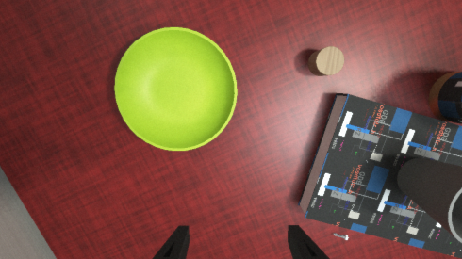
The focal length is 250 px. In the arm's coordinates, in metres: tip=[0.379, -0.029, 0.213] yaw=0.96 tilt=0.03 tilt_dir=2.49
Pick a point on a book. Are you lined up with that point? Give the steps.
Book: at (375, 161)
Spot straight below the gripper: (233, 133)
Error right in the image ≈ 0.174 m
Error up in the image ≈ -0.031 m
Image right, in the arm's axes = (cos(yaw), sin(yaw)) = (cos(0.96), sin(0.96)) = (0.574, 0.819)
Image up, in the arm's axes = (-sin(yaw), cos(yaw)) = (-0.819, 0.574)
Move = error right * image right + error up * image up = 0.174 * (0.574, 0.819) + (-0.031) * (-0.819, 0.574) = (0.125, 0.125) m
New position = tip + move = (0.379, -0.029) + (0.125, 0.125) = (0.504, 0.096) m
Distance to move = sqrt(0.125^2 + 0.125^2) = 0.177 m
Lined up (within 0.02 m)? 0.177 >= 0.02, so no
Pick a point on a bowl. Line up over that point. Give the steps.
Bowl: at (175, 89)
Spot straight below the gripper: (233, 133)
Error right in the image ≈ -0.074 m
Error up in the image ≈ 0.060 m
Image right, in the arm's axes = (cos(yaw), sin(yaw)) = (cos(0.96), sin(0.96)) = (0.574, 0.819)
Image up, in the arm's axes = (-sin(yaw), cos(yaw)) = (-0.819, 0.574)
Move = error right * image right + error up * image up = -0.074 * (0.574, 0.819) + 0.060 * (-0.819, 0.574) = (-0.092, -0.026) m
New position = tip + move = (0.379, -0.029) + (-0.092, -0.026) = (0.287, -0.055) m
Distance to move = sqrt((-0.092)^2 + (-0.026)^2) = 0.096 m
Lined up to begin with (within 0.02 m)? 0.096 >= 0.02, so no
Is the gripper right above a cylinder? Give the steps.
Cylinder: at (326, 61)
Spot straight below the gripper: (233, 133)
Error right in the image ≈ 0.109 m
Error up in the image ≈ 0.090 m
Image right, in the arm's axes = (cos(yaw), sin(yaw)) = (cos(0.96), sin(0.96)) = (0.574, 0.819)
Image up, in the arm's axes = (-sin(yaw), cos(yaw)) = (-0.819, 0.574)
Move = error right * image right + error up * image up = 0.109 * (0.574, 0.819) + 0.090 * (-0.819, 0.574) = (-0.011, 0.141) m
New position = tip + move = (0.379, -0.029) + (-0.011, 0.141) = (0.368, 0.112) m
Distance to move = sqrt((-0.011)^2 + 0.141^2) = 0.141 m
Lined up (within 0.02 m)? 0.141 >= 0.02, so no
